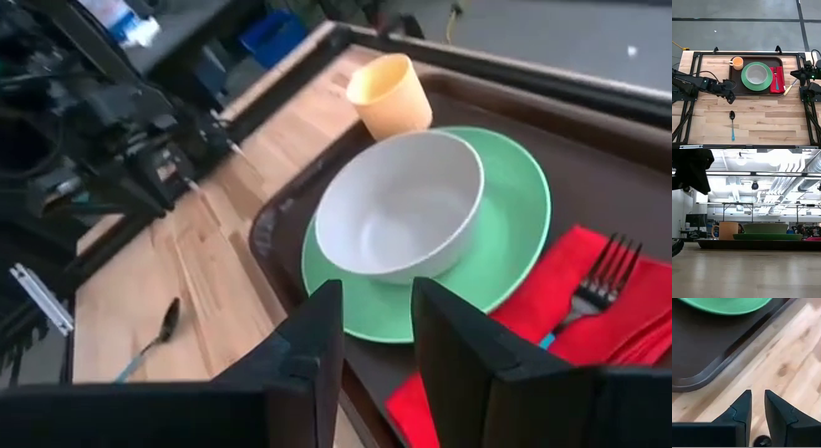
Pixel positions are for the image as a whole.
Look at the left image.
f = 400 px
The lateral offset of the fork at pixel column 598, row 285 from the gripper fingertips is 18.6 cm to the right.
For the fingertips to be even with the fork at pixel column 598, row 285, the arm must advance 16.9 cm.
